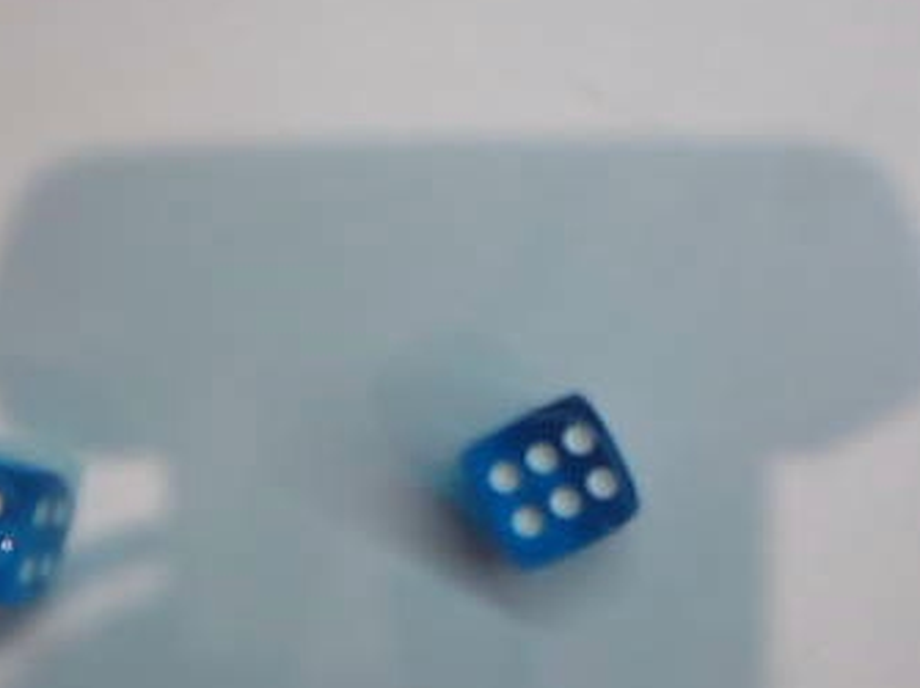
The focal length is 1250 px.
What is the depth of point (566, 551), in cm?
10.2
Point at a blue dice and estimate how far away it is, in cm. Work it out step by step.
Pixel: (544, 482)
Opposite edges: (479, 521), (615, 448)
Size in pixels = √((615 − 479)² + (521 − 448)²) = 154 px
Physical size ≈ 1.2 cm
Depth = focal length × physical size ÷ size in pixels = 1250 × 1.2 ÷ 154 = 9.7 cm
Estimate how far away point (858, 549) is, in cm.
11.0
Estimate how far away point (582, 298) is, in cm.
11.1
